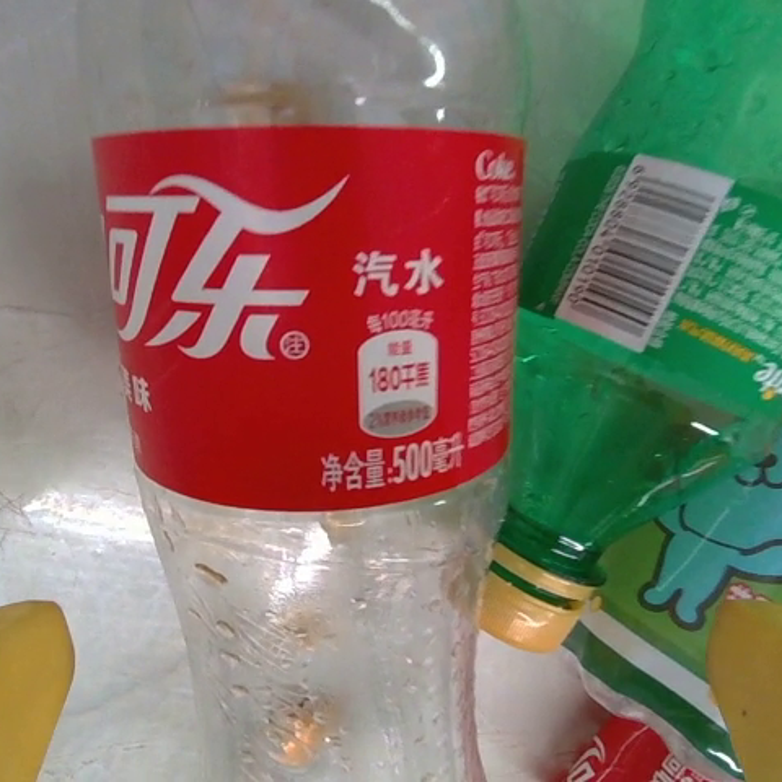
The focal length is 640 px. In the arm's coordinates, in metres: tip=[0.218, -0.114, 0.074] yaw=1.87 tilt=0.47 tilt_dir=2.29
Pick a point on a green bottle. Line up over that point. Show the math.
Green bottle: at (686, 294)
Going straight down, the gripper lands at: (384, 629)
Error right in the image ≈ 0.055 m
Error up in the image ≈ 0.046 m
Image right, in the arm's axes = (cos(yaw), sin(yaw)) = (cos(1.87), sin(1.87)) = (-0.295, 0.956)
Image up, in the arm's axes = (-sin(yaw), cos(yaw)) = (-0.956, -0.295)
Move = error right × image right + error up × image up = 0.055 × (-0.295, 0.956) + 0.046 × (-0.956, -0.295) = (-0.060, 0.039) m
New position = tip + move = (0.218, -0.114) + (-0.060, 0.039) = (0.158, -0.075) m
Length of the move = √((-0.060)² + 0.039²) = 0.072 m
Lined up already (within 0.02 m)? 0.072 ≥ 0.02, so no
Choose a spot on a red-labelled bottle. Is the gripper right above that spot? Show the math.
Red-labelled bottle: at (311, 326)
Going straight down, the gripper lands at: (384, 629)
Error right in the image ≈ -0.011 m
Error up in the image ≈ 0.046 m
Image right, in the arm's axes = (cos(yaw), sin(yaw)) = (cos(1.87), sin(1.87)) = (-0.295, 0.956)
Image up, in the arm's axes = (-sin(yaw), cos(yaw)) = (-0.956, -0.295)
Move = error right × image right + error up × image up = -0.011 × (-0.295, 0.956) + 0.046 × (-0.956, -0.295) = (-0.041, -0.024) m
New position = tip + move = (0.218, -0.114) + (-0.041, -0.024) = (0.177, -0.138) m
Length of the move = √((-0.041)² + (-0.024)²) = 0.048 m
Lined up (within 0.02 m)? 0.048 ≥ 0.02, so no
